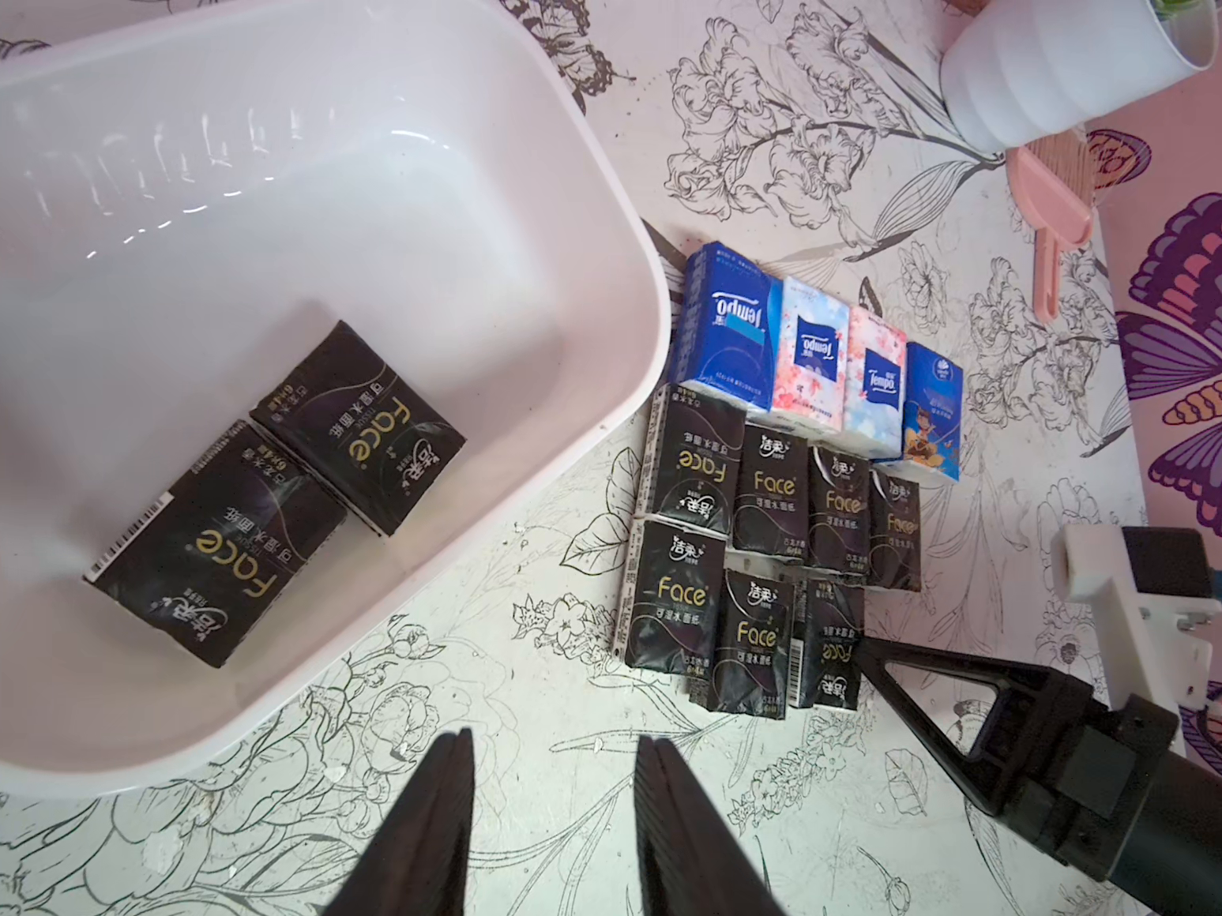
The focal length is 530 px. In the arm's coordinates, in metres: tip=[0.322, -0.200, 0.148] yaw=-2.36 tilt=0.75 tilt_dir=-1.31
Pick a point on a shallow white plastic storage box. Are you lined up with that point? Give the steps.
Shallow white plastic storage box: pixel (153, 163)
Going straight down, the gripper lands at: (416, 651)
Error right in the picture ≈ -0.097 m
Error up in the picture ≈ 0.154 m
Picture right, in the arm's axes = (cos(yaw), sin(yaw)) = (cos(-2.36), sin(-2.36)) = (-0.710, -0.704)
Picture up, in the arm's axes = (-sin(yaw), cos(yaw)) = (0.704, -0.710)
Move = error right × picture right + error up × picture up = -0.097 × (-0.710, -0.704) + 0.154 × (0.704, -0.710) = (0.177, -0.041) m
Target = tip + move = (0.322, -0.200) + (0.177, -0.041) = (0.499, -0.241) m
Length of the move = √(0.177² + (-0.041)²) = 0.182 m
Lined up (within 0.02 m)? 0.182 ≥ 0.02, so no
